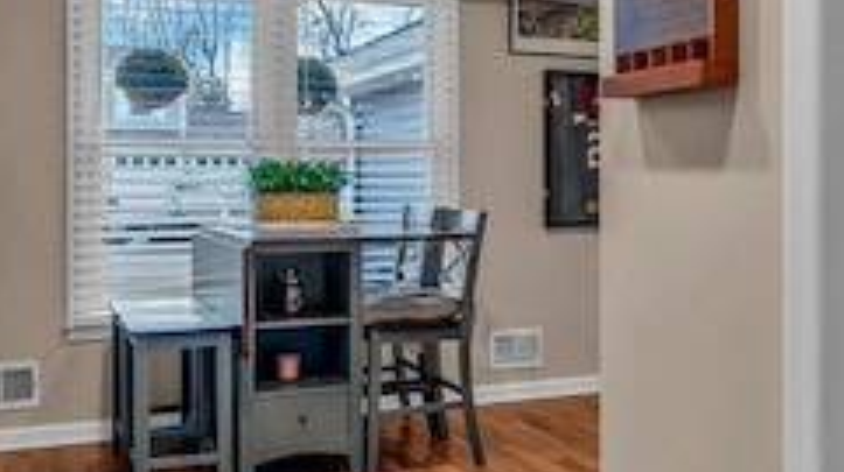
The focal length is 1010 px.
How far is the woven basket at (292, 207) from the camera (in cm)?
415.2
